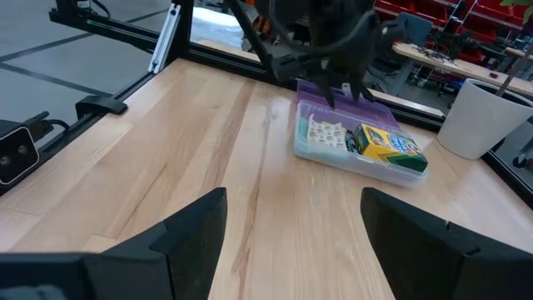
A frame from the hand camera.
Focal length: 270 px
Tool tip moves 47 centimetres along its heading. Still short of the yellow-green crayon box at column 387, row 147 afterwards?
no
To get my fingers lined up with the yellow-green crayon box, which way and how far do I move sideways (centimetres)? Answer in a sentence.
It comes to 17.1 centimetres right.
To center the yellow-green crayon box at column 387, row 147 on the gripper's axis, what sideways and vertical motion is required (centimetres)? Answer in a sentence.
Move the gripper 17.1 centimetres right and 8.3 centimetres down.
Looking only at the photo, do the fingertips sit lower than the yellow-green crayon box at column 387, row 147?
Yes.
